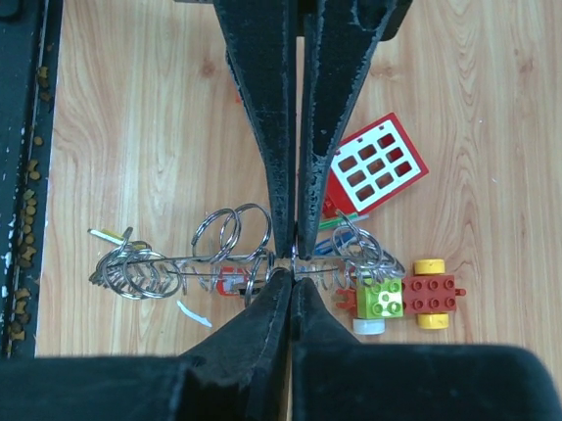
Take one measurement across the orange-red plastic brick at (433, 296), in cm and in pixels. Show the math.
Actual span ≈ 3.0 cm
Opposite edges: (432, 276), (435, 312)
Span in pixels = √((435 - 432)² + (312 - 276)²) = 36 px
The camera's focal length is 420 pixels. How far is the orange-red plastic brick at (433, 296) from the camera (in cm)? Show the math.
Depth = focal length · actual span / span in pixels = 420 · 3.0 / 36 = 35.0 cm
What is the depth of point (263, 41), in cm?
9.6
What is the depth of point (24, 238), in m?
0.31
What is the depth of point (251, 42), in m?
0.10
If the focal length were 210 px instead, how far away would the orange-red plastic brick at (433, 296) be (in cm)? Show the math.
Depth = focal length · actual span / span in pixels = 210 · 3.0 / 36 = 17.5 cm
